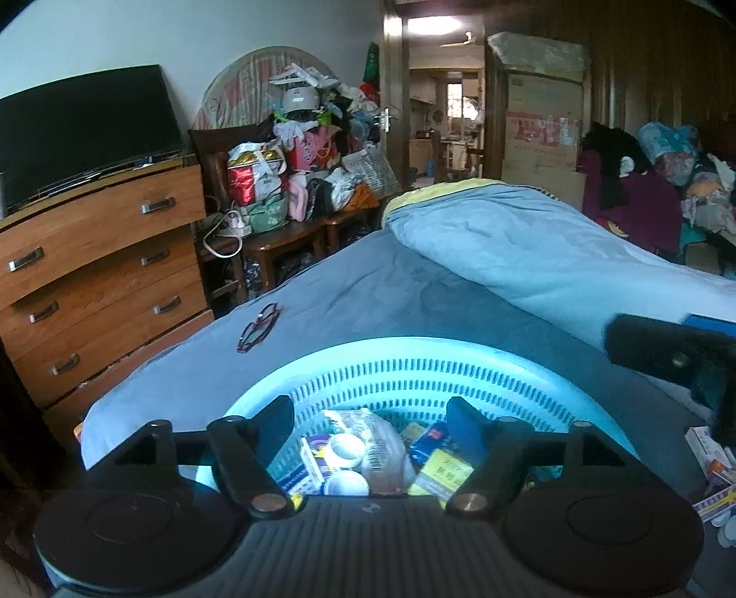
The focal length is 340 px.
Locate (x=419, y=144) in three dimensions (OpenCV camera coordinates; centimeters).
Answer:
(70.1, -268.1, 468.6)

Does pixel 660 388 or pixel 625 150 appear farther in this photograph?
pixel 625 150

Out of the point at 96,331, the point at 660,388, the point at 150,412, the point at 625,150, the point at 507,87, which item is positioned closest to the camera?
the point at 150,412

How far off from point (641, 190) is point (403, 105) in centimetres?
183.6

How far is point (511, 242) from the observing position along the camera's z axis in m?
0.777

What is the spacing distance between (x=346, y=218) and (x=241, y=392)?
139.3 centimetres

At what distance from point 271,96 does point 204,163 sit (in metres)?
0.610

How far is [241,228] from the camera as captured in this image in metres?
1.315

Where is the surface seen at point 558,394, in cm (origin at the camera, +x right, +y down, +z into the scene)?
(19.3, 7.7, 31.5)

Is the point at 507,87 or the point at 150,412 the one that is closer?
the point at 150,412

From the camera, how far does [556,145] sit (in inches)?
54.05

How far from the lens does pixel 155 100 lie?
3.256 feet

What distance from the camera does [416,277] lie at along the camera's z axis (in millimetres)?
812

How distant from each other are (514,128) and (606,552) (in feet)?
6.196

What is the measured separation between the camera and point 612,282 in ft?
1.756

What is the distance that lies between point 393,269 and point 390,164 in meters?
1.676

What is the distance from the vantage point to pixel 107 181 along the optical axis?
28.95 inches

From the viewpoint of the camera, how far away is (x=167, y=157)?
1.049 meters

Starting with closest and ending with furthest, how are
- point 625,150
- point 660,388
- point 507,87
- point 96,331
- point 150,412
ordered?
point 150,412, point 660,388, point 96,331, point 625,150, point 507,87

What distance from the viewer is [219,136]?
136.2cm

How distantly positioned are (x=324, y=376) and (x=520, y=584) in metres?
0.319

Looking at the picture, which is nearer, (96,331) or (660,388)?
(660,388)

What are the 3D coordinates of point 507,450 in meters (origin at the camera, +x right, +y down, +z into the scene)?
(0.035, 0.033, 0.079)
